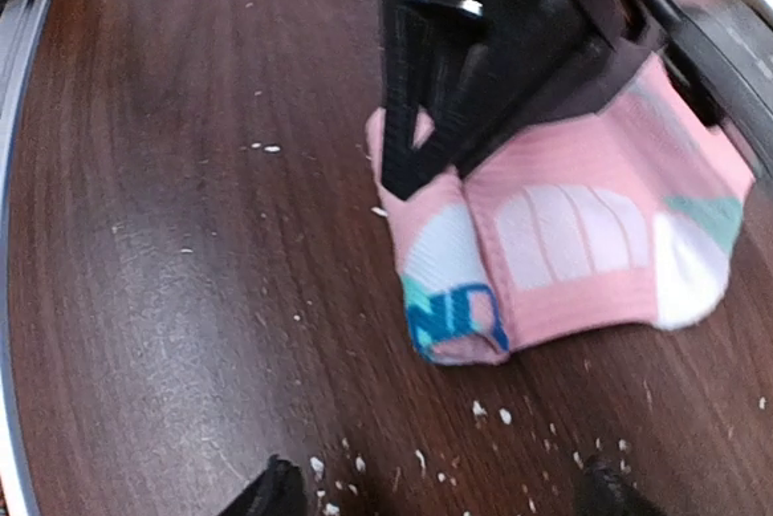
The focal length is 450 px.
<question>distance gripper fingertips→the pink sock?
1: 6.9 inches
2: 4.4 inches</question>
<answer>2: 4.4 inches</answer>
